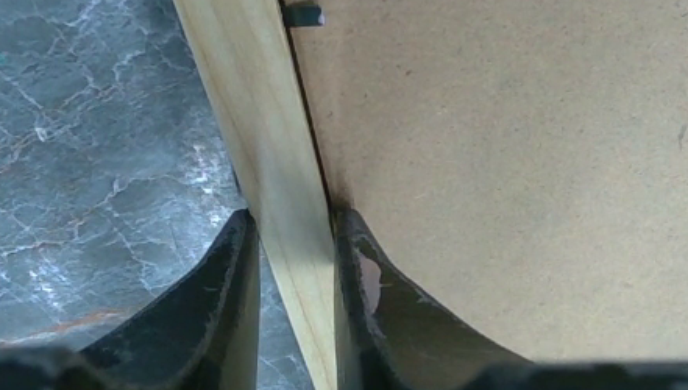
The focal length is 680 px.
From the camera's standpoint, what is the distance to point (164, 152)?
14.1cm

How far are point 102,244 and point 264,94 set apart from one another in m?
0.07

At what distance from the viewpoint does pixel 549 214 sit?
0.528ft

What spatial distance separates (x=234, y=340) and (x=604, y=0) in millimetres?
89

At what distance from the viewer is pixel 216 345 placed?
0.257ft

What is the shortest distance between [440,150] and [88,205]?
0.260ft

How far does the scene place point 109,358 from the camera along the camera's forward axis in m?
0.07

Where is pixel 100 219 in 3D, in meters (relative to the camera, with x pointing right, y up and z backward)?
(-0.057, -0.006, -0.154)

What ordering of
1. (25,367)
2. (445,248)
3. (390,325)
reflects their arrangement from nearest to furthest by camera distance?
(25,367) < (390,325) < (445,248)

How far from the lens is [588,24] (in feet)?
0.41

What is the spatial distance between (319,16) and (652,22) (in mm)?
62

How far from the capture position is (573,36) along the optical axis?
0.413 ft

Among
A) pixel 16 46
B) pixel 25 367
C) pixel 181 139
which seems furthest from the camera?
pixel 181 139

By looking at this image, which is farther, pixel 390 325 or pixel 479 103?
pixel 479 103

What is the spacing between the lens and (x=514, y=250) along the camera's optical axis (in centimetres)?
16.9

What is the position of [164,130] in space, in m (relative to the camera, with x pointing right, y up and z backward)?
(-0.037, 0.013, -0.137)

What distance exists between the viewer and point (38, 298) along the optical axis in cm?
17.2

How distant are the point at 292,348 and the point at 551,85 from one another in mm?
74

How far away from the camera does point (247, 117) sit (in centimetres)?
12.2

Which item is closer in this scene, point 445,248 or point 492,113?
point 492,113

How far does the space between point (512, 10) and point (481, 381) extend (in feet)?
0.33

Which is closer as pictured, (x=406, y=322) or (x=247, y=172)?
(x=406, y=322)

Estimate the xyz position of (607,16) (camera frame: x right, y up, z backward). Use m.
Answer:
(0.048, 0.033, -0.124)
